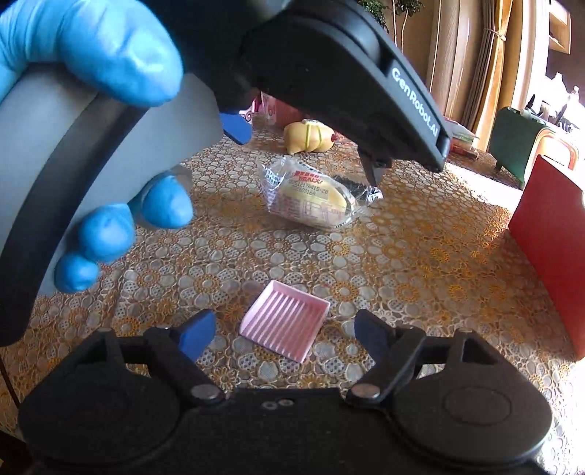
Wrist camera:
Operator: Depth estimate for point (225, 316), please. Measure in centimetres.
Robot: 16.7 cm.
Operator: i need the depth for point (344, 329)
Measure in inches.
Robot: 6.4 in.
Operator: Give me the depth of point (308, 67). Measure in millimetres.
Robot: 62 mm.
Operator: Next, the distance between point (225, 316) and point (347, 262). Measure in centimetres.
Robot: 10.2 cm.
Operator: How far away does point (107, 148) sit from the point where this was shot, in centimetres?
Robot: 5.7 cm.
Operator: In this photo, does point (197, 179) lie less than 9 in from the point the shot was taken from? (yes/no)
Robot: No.
